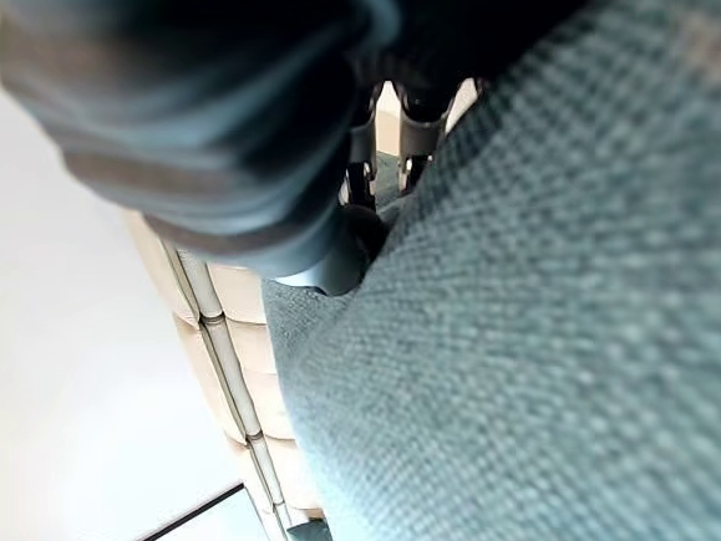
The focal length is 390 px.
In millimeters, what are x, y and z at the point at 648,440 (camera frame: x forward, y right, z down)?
(64, 46, 27)

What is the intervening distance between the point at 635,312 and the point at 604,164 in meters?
0.02

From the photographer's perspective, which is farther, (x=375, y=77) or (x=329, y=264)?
(x=329, y=264)

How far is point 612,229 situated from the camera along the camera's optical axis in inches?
2.54

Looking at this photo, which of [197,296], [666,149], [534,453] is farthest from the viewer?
[197,296]

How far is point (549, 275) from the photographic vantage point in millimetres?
74

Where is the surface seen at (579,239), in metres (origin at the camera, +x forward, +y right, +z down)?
(0.069, 0.037, -0.005)

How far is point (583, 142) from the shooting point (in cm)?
6.6

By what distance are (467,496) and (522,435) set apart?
2.5 centimetres

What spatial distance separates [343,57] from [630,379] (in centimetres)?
6.7

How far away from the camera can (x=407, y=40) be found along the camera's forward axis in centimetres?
6.9

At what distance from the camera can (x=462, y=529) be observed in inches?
3.88

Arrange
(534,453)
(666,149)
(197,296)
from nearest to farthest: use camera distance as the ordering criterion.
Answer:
(666,149) → (534,453) → (197,296)

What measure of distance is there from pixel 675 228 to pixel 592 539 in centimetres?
5.5

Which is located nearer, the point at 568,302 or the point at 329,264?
the point at 568,302

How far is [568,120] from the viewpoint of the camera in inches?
2.66

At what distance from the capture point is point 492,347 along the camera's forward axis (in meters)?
0.09

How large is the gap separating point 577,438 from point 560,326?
0.069ft

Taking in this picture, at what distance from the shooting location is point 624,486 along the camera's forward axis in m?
0.07

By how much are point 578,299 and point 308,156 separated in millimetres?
52

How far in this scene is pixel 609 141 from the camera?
6.4 cm

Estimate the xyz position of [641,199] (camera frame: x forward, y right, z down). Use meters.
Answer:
(0.061, 0.041, -0.010)
